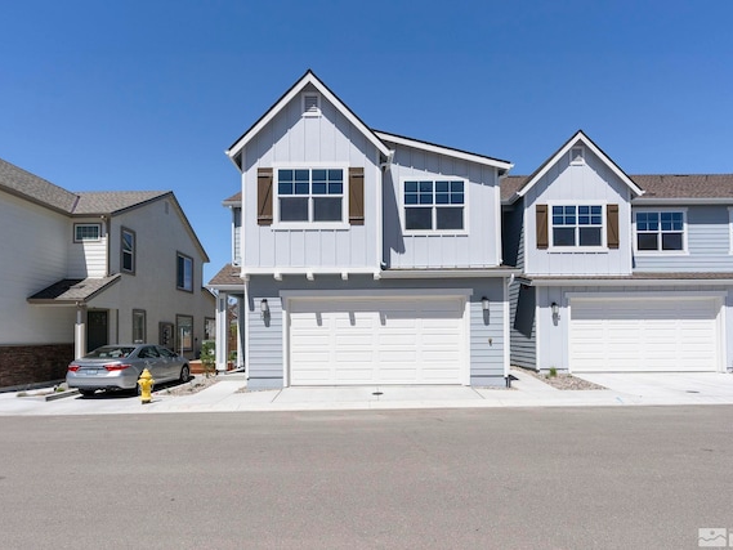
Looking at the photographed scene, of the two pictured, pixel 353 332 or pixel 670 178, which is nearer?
pixel 353 332

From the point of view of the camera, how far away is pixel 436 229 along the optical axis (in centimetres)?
1402

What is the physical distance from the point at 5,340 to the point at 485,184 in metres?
14.6

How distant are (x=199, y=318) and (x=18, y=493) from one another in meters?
21.3

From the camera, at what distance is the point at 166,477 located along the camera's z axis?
6.17 meters

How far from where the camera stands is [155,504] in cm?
526

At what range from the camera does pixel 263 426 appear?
30.1 ft

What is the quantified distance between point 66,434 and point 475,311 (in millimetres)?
9730

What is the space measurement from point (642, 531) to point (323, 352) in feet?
33.3

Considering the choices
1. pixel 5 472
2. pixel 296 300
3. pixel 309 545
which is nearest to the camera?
pixel 309 545

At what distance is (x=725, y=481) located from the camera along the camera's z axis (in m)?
5.83

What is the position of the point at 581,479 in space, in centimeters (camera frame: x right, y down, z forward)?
(253, 241, 592)

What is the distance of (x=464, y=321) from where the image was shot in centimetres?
1381

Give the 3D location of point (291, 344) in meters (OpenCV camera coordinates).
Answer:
(-2.07, 1.93, 13.91)

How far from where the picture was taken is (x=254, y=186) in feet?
44.2

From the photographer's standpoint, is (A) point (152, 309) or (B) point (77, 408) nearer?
(B) point (77, 408)

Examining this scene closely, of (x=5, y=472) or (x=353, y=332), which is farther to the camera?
(x=353, y=332)

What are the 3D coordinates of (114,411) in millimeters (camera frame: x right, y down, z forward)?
(-5598, 3026, 11112)

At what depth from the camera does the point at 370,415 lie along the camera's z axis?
403 inches

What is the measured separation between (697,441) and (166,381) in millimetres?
13426

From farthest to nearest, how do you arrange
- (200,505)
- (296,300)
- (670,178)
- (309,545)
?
(670,178) → (296,300) → (200,505) → (309,545)

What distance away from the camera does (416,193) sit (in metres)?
14.1

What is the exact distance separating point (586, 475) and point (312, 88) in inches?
448
